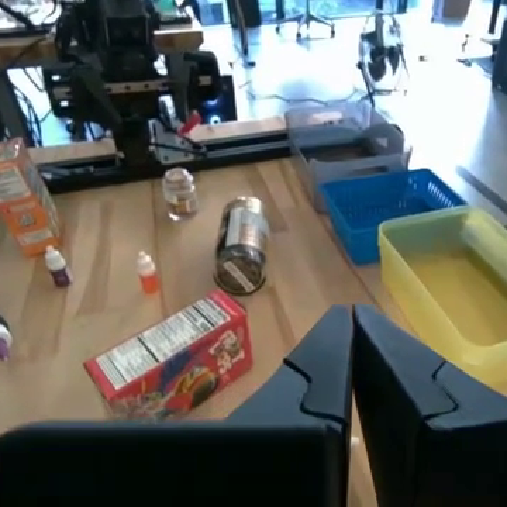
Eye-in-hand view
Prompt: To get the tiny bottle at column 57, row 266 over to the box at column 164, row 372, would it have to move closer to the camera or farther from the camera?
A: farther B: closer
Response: B: closer

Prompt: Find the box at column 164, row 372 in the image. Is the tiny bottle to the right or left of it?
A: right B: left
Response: B: left

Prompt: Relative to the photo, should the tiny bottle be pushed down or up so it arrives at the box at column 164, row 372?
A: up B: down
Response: B: down

